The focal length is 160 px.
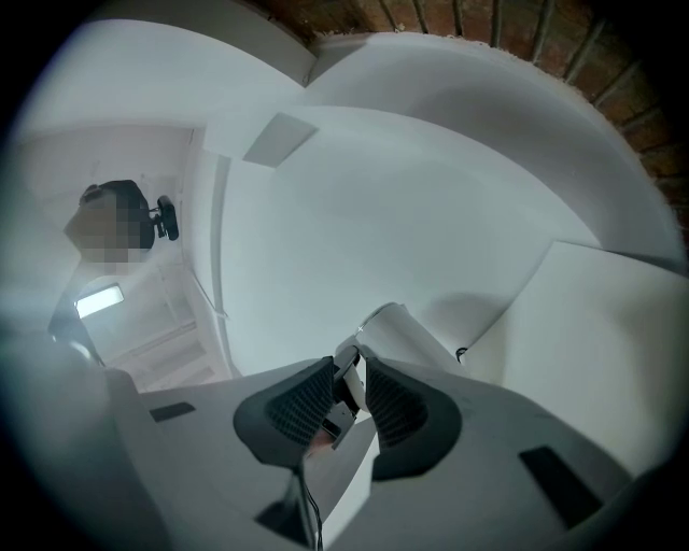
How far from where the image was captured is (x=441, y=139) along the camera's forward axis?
255 millimetres

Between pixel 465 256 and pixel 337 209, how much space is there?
33.4 cm

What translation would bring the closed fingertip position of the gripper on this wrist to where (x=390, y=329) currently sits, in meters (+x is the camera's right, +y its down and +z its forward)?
(0.074, 0.036, 0.160)

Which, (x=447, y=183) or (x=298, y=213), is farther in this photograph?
(x=298, y=213)

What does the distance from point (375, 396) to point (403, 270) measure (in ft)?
1.057

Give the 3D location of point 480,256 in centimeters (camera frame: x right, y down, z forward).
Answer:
(27.3, -4.4, 28.7)

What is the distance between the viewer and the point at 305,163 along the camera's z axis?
426mm

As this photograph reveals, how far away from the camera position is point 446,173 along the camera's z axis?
27.6 centimetres

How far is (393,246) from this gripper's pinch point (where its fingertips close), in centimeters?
31.6

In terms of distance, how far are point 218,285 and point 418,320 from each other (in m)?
1.272

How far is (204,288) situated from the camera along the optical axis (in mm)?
1136

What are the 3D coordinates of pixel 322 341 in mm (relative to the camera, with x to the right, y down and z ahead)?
(-107, 243, 587)

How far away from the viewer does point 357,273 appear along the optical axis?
44.0 cm

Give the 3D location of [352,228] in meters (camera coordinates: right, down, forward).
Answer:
(0.005, -0.128, 0.413)

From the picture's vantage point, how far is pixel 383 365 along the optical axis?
0.302 feet

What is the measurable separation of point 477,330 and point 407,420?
382mm

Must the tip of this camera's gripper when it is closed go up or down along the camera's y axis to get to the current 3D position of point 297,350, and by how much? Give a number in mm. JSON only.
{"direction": "down", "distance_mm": 280}

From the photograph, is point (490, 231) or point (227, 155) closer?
point (490, 231)

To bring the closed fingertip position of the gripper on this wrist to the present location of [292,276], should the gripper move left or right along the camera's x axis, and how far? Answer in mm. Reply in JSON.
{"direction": "left", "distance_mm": 206}

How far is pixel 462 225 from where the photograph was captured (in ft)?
0.954

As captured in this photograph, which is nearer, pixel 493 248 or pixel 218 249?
pixel 493 248

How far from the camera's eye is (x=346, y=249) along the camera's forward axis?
43.8 centimetres

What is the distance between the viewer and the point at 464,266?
0.309 meters

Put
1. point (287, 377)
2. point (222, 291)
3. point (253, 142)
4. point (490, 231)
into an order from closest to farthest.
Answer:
point (287, 377) < point (490, 231) < point (253, 142) < point (222, 291)

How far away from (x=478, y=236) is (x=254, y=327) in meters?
1.091

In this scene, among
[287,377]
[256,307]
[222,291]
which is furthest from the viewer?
[222,291]

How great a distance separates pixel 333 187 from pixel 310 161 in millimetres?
124
